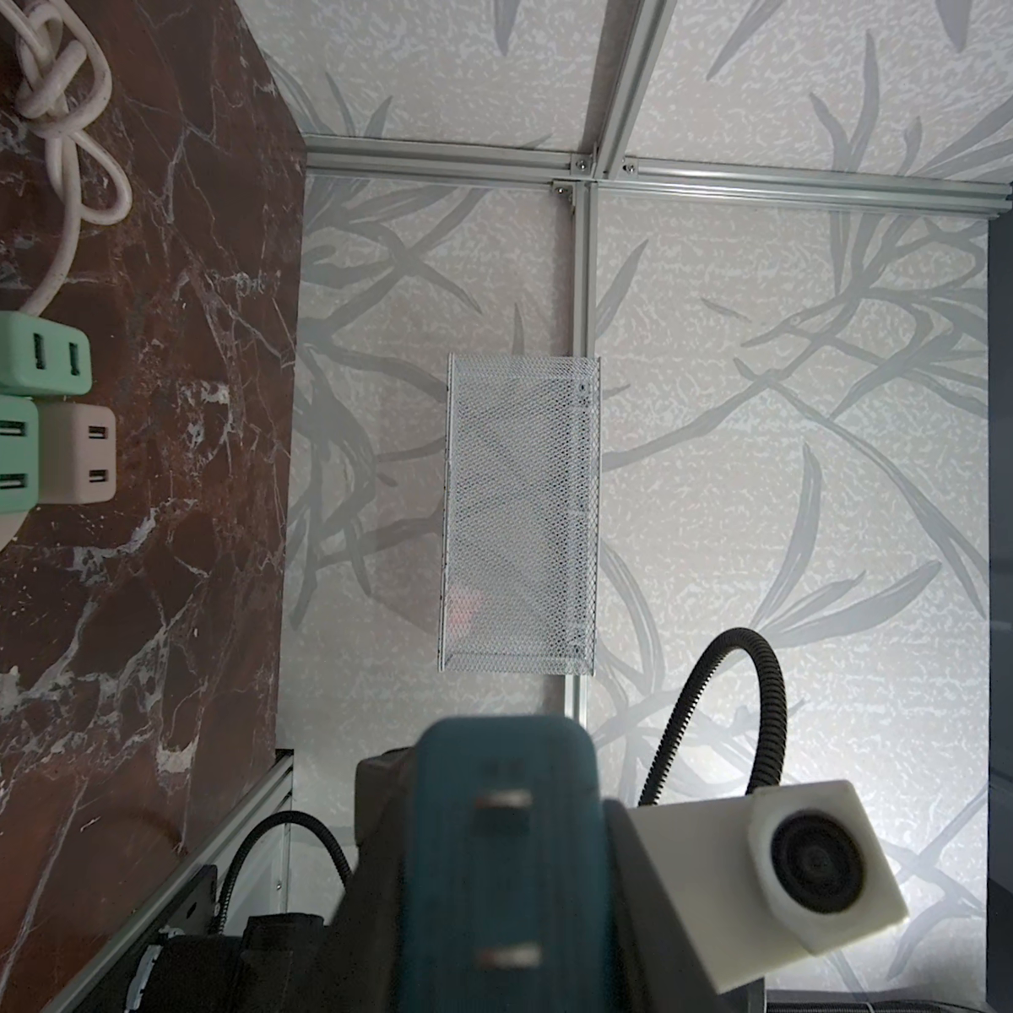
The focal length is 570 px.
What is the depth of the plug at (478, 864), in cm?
7.5
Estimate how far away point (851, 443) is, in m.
0.786
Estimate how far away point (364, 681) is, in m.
0.747
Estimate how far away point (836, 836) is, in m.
0.153
